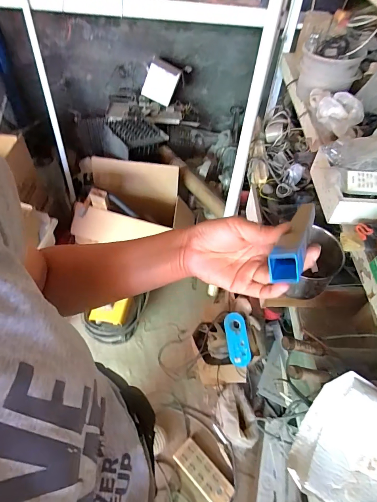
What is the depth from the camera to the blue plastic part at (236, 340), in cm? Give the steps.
Opposite edges: (231, 312), (242, 367)
Real span across the view ≈ 20.9 cm
Apparent span = √((242 − 231)² + (367 − 312)²) = 56 px
Focal length ≈ 320 px
Distance = focal length × real span ÷ apparent span = 320 × 20.9 ÷ 56 = 119.4 cm
